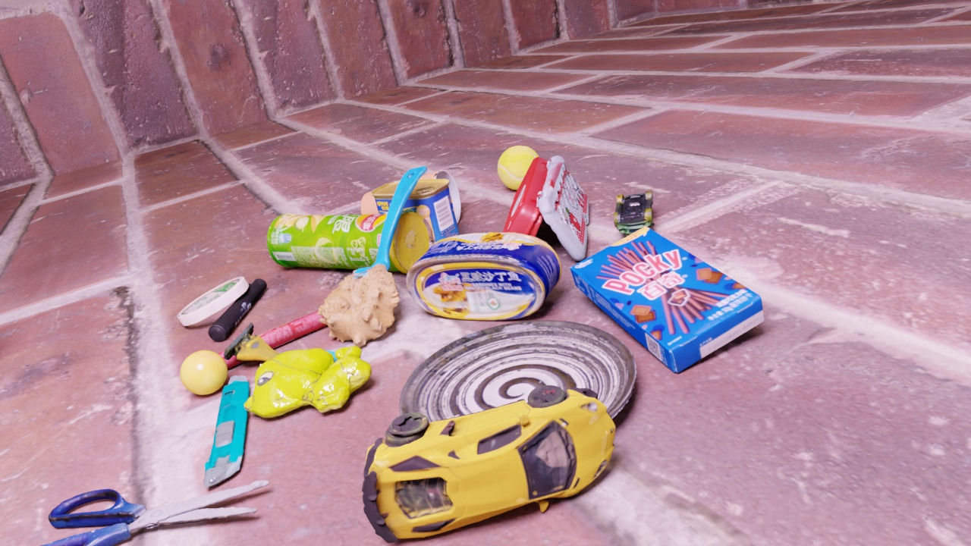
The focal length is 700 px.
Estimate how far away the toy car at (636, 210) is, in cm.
79.5
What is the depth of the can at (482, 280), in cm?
66.8
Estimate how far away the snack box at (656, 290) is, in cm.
58.3
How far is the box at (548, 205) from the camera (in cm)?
82.2
